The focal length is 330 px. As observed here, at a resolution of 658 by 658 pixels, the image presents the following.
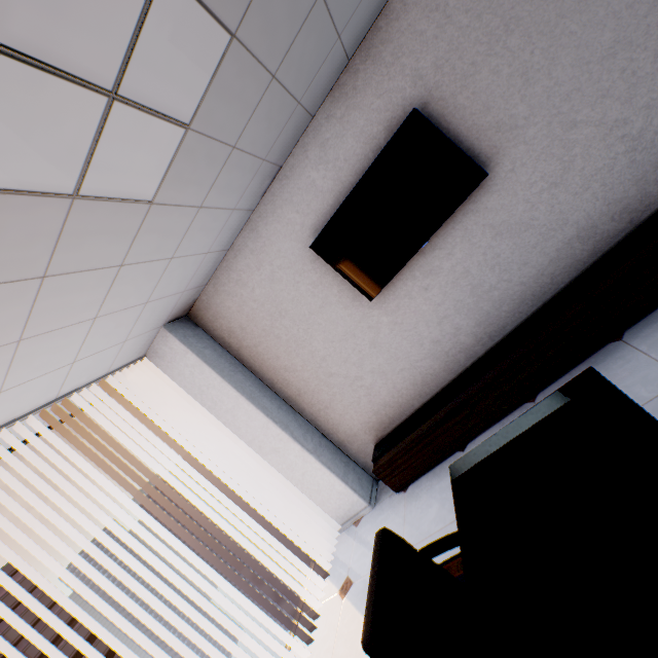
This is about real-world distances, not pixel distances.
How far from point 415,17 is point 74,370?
12.8ft

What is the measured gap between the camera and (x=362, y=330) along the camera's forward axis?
11.2 feet

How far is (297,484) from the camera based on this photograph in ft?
12.3

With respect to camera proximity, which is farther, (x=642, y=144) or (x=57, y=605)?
(x=57, y=605)

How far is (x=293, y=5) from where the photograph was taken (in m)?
1.81

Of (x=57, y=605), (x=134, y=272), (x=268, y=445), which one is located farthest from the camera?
(x=57, y=605)

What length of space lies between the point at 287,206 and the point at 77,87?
2.08 metres

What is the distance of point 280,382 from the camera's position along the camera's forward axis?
152 inches

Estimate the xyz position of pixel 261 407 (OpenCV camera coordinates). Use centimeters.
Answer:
(-73, 86, 358)

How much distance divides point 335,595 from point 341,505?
2.68ft

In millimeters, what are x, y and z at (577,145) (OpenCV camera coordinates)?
(1925, -1423, 2551)

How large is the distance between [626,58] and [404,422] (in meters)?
3.43

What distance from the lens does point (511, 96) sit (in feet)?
8.39

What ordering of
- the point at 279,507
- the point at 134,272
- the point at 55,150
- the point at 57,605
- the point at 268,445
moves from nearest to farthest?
the point at 55,150 → the point at 134,272 → the point at 268,445 → the point at 279,507 → the point at 57,605

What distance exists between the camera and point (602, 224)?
2.66 meters

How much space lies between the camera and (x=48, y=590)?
4109 cm

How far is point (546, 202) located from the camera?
2.71m

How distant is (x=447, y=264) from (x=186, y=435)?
3413 mm

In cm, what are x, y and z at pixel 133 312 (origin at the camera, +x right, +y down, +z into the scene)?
(-166, -14, 279)

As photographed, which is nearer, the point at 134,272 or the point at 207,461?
the point at 134,272

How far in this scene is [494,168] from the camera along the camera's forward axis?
2.72 metres

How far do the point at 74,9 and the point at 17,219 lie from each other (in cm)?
84

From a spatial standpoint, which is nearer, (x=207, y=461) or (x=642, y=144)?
(x=642, y=144)
